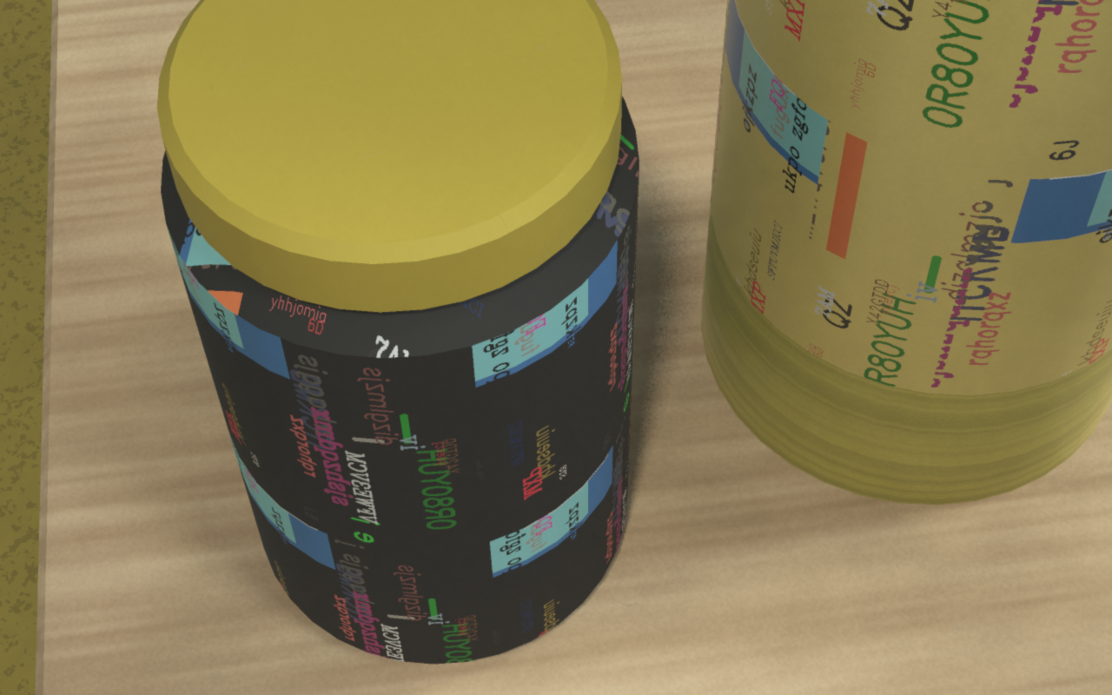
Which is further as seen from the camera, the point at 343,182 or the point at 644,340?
the point at 644,340

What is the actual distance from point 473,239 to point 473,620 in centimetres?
10.4

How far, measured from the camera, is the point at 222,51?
266 millimetres

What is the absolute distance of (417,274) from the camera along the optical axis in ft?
0.82

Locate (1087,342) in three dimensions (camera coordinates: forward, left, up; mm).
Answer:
(330, -95, 1)

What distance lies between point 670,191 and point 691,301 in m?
0.03

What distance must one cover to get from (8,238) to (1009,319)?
1.09 m

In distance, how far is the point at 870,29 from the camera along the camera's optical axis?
0.888ft

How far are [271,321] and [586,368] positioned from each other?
0.05m

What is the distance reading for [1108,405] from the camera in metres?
0.38

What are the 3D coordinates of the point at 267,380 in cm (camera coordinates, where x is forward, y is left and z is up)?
(27.5, 4.3, -0.5)

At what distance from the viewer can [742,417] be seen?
1.241ft

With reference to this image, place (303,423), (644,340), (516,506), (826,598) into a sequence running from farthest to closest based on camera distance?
(644,340)
(826,598)
(516,506)
(303,423)

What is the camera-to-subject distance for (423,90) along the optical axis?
0.26 m

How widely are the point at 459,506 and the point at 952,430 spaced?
102 mm

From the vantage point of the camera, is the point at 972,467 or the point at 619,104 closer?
the point at 619,104

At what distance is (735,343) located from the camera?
14.33 inches

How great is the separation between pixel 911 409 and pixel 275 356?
129 millimetres

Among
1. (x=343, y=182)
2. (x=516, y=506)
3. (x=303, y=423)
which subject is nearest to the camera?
(x=343, y=182)

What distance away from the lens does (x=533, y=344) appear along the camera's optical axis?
0.27 m

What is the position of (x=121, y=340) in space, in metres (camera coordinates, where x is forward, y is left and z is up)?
(0.393, 0.092, 0.002)

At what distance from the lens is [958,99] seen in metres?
0.27

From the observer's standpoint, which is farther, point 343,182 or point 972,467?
point 972,467
